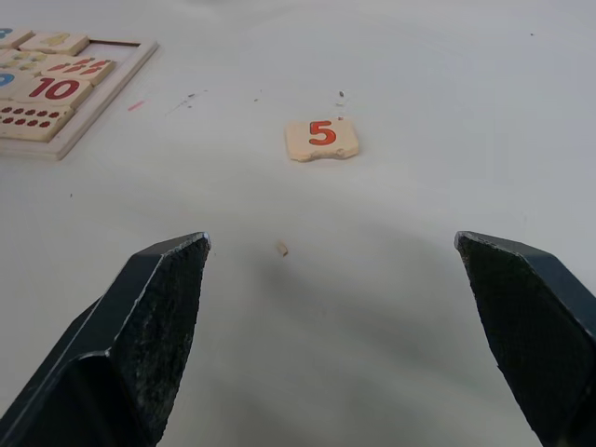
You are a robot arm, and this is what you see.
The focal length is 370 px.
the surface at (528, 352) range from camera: 0.070 m
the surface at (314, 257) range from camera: 0.141 m
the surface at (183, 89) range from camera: 0.222 m
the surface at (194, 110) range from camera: 0.207 m
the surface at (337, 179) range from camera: 0.171 m
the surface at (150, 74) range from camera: 0.233 m
